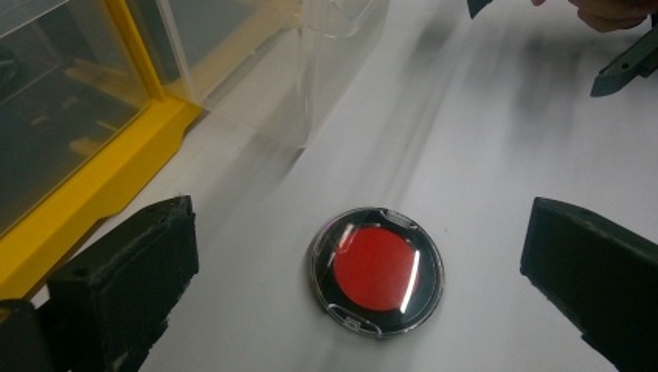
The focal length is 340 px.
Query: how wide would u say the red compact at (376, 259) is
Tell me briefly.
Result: The span of the red compact at (376, 259) from edge to edge is 6.2 cm.
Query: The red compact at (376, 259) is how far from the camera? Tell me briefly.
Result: The distance from the camera to the red compact at (376, 259) is 16.1 cm.
